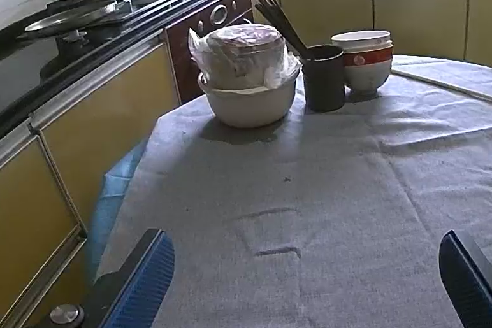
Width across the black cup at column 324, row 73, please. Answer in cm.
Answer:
7.2 cm wide.
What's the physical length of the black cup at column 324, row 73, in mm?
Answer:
I'd guess 127 mm.
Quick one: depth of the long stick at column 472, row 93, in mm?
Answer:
About 735 mm.
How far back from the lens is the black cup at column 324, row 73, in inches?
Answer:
I'd say 27.1 in.
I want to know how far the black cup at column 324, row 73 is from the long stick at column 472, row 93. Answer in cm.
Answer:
Just about 30.8 cm.
